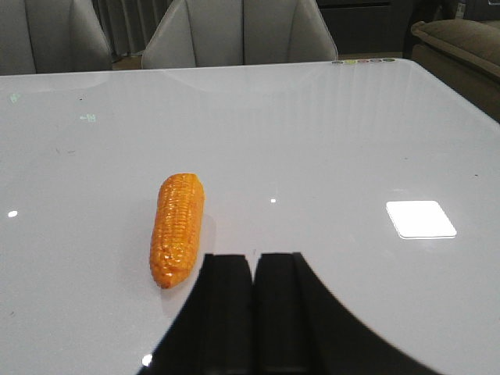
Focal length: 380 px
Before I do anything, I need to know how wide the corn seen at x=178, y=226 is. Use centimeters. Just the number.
4.2
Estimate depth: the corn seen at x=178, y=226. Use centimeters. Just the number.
32.3
